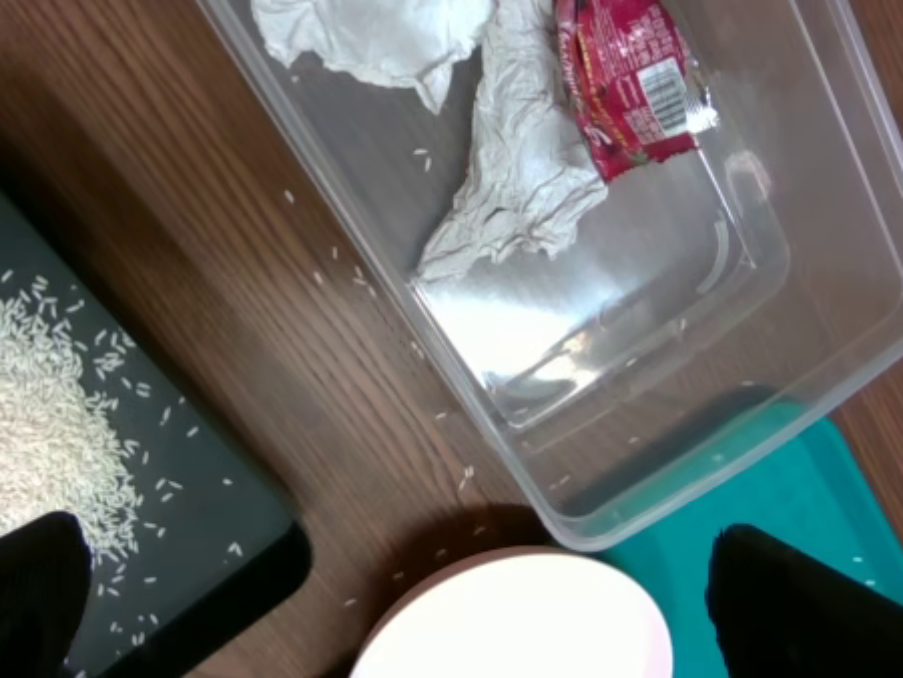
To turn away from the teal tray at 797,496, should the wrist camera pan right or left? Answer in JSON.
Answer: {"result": "left"}
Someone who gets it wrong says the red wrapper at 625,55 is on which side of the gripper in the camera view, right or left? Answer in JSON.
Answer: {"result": "left"}
